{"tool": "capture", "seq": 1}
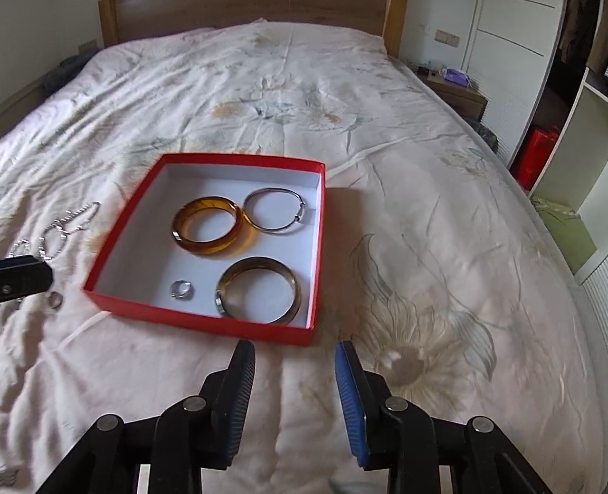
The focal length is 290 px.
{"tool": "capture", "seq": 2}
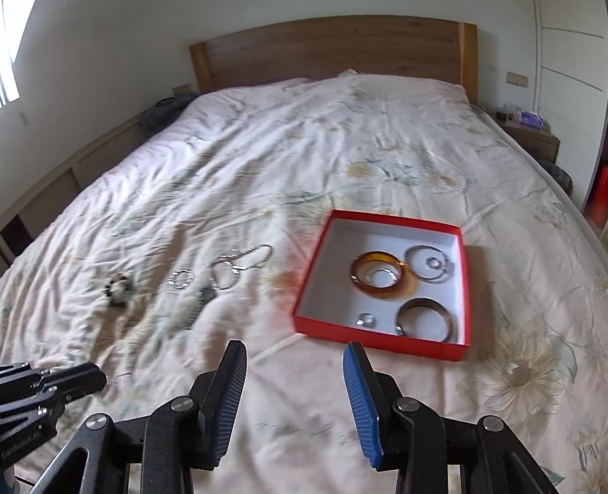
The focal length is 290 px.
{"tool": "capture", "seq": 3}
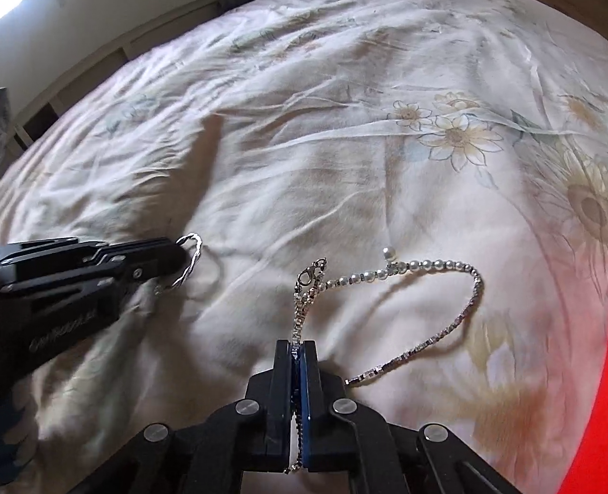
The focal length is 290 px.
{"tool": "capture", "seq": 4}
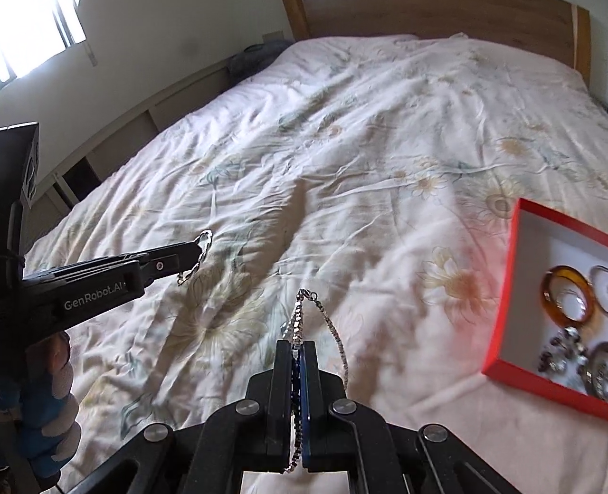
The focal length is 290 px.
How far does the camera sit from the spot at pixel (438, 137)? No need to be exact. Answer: It's roughly 47 cm from the lens.
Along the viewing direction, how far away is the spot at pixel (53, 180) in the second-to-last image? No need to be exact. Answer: That's 23 cm.
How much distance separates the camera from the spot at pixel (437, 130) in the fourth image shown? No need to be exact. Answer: About 49 cm.
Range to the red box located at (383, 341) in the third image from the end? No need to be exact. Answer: 30 cm or so.
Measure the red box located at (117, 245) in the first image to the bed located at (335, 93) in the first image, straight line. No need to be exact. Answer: About 58 cm.
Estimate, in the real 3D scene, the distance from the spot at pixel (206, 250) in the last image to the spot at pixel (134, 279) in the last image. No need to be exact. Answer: It's about 25 cm.
